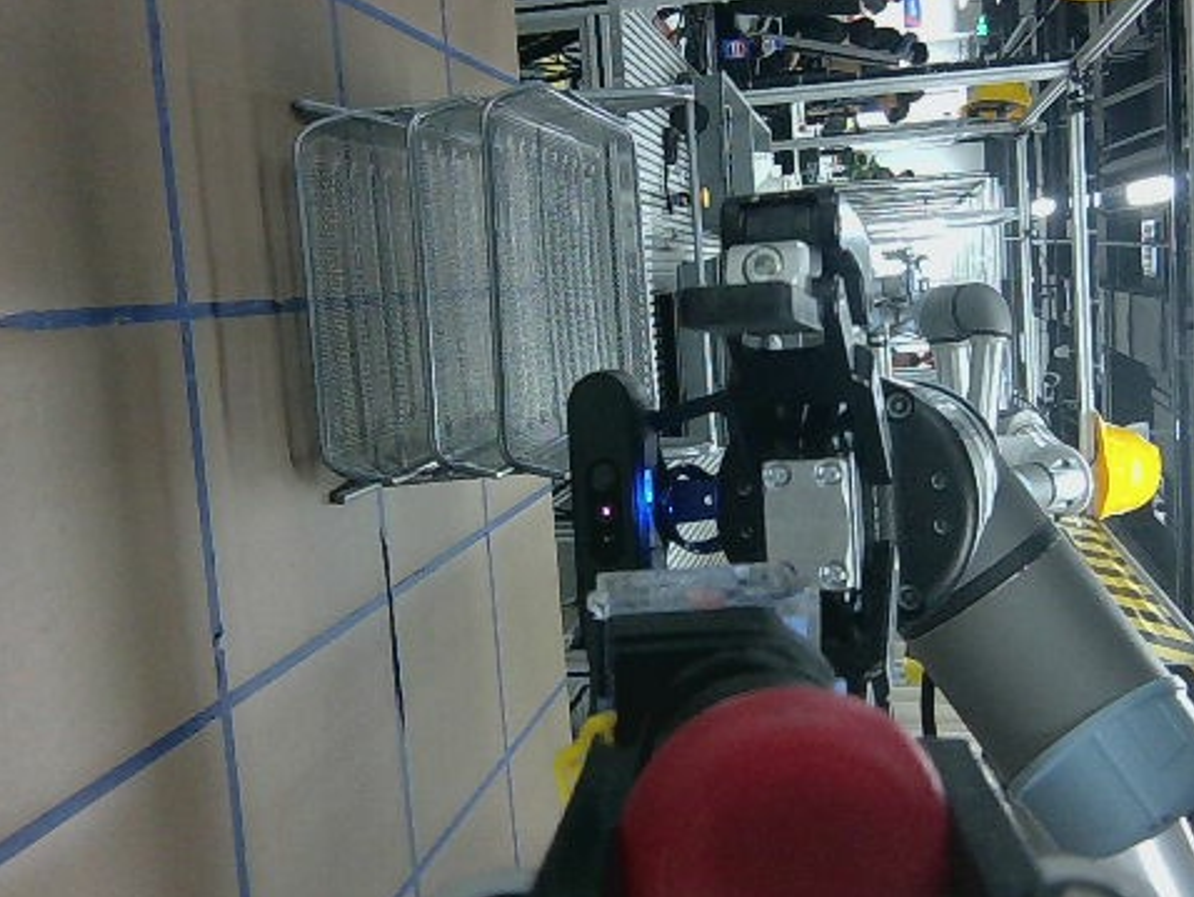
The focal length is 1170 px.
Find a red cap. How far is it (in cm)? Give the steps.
Pixel: (783, 838)
Edges: (623, 837), (947, 837)
Apparent size = 947 - 623 = 324 px
Real size ≈ 3.6 cm
Distance = focal length × real size / apparent size = 1170 × 3.6 / 324 = 13.0 cm
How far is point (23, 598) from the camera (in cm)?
53.5
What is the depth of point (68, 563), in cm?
56.7
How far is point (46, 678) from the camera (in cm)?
54.7
